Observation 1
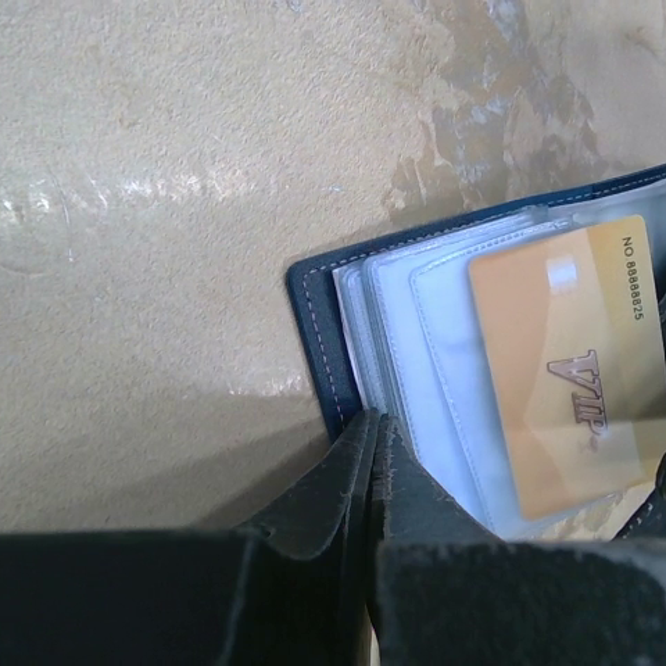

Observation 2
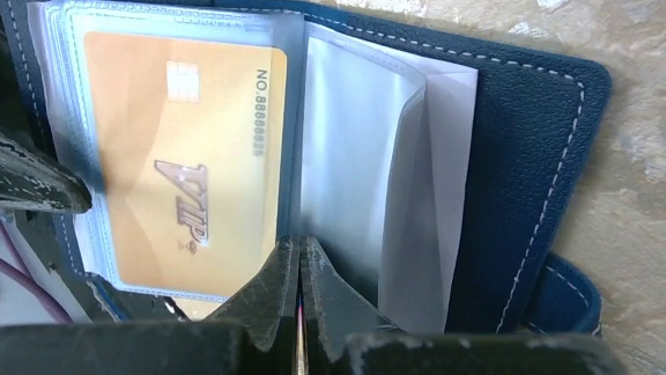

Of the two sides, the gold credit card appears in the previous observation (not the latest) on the right.
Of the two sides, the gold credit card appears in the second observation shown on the left.
